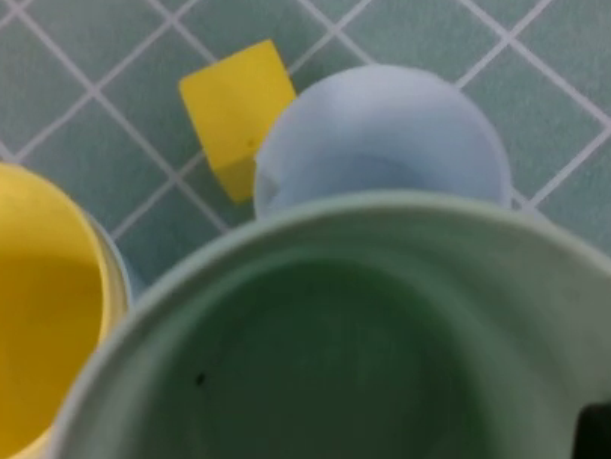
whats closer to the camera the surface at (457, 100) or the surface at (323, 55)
The surface at (457, 100)
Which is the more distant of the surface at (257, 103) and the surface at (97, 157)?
The surface at (97, 157)
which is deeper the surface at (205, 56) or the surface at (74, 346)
The surface at (205, 56)
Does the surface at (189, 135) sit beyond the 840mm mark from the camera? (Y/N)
N
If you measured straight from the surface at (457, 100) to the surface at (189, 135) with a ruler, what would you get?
160mm
